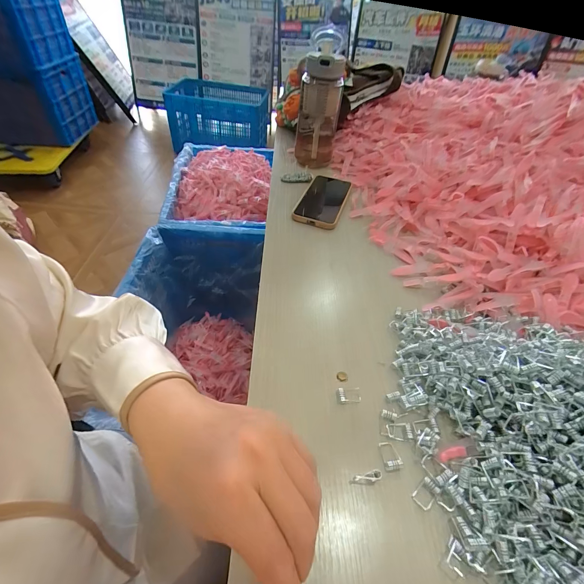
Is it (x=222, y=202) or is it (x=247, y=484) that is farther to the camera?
(x=222, y=202)

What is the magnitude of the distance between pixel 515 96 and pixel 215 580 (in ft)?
3.400

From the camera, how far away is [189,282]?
107.6cm

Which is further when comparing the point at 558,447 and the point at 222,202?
the point at 222,202

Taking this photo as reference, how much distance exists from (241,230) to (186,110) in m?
1.568

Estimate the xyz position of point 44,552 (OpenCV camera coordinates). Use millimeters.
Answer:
(-145, 153, 179)

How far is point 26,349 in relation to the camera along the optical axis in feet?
0.636

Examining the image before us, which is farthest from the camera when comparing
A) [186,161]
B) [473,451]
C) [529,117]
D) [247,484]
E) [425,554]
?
[186,161]

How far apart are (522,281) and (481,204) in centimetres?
14.9

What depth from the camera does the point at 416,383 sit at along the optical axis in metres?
0.313

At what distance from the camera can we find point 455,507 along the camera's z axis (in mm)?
243

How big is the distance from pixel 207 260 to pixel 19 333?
915mm

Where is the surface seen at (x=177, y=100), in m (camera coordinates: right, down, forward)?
(-0.769, -1.287, 2.055)

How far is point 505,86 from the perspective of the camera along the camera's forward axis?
2.498ft

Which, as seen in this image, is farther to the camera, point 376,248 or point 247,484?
point 376,248

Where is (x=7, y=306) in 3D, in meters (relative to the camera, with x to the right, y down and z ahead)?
(-0.174, 0.009, 0.187)

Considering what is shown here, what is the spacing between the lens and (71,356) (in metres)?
0.264

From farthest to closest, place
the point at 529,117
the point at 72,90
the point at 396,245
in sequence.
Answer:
1. the point at 72,90
2. the point at 529,117
3. the point at 396,245

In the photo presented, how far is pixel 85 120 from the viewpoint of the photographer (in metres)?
1.960

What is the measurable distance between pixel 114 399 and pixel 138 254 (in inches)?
29.29

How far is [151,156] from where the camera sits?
7.590 feet

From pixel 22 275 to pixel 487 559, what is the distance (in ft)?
1.245

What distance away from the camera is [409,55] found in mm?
2247
